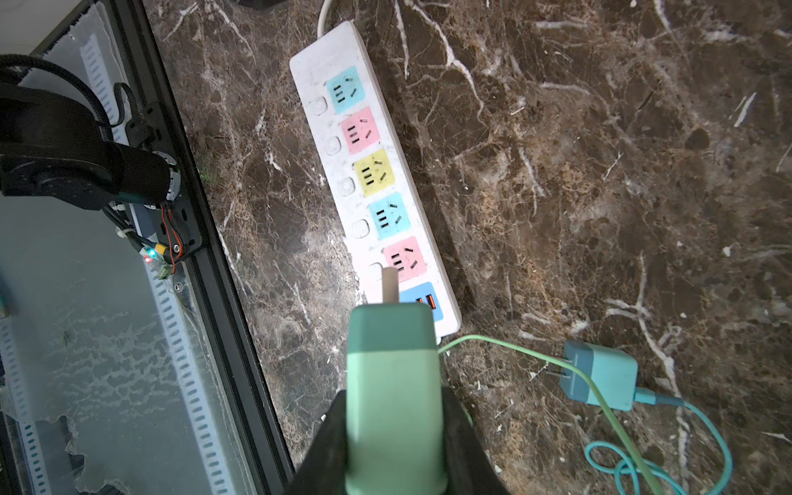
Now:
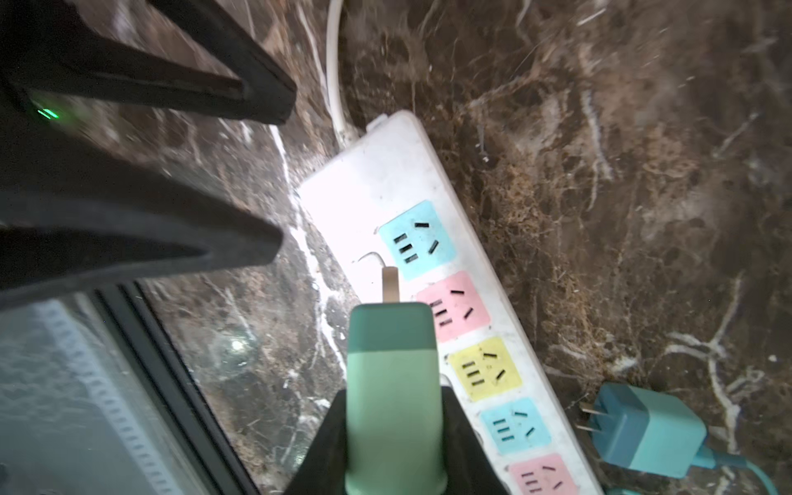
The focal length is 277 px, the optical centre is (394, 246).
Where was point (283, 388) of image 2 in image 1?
[326, 363]
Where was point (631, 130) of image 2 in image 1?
[550, 167]
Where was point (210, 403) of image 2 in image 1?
[267, 381]
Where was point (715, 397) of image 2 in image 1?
[652, 350]
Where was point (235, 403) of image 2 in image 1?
[287, 380]
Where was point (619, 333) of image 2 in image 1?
[570, 302]
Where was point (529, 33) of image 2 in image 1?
[484, 120]
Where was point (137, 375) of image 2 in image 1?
[217, 358]
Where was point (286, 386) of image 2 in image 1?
[329, 361]
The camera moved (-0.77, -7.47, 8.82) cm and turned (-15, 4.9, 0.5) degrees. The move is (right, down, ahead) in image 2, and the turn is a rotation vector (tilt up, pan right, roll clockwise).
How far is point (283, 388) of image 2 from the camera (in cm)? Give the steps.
Match in image 1: (326, 363)
Lens distortion: small, but non-square pixels can throw off triangulation
Depth by eye ≈ 24.1 cm
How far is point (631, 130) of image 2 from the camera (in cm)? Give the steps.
Match in image 1: (550, 167)
Lens distortion: small
Corrected for the turn = (550, 167) rotated by (15, -4.9, -0.5) degrees = (535, 85)
Parallax in x = 535 − 631 = -96 px
Pixels from centre = 535 − 394 = 141 px
Depth = (focal length × move right − pixels from centre × move ahead) ÷ parallax = (277 × (-0.77) − 141 × 8.82) ÷ (-96) = (-213.29 − 1243.62) ÷ (-96) = -1456.91 ÷ (-96) = 15.2 cm
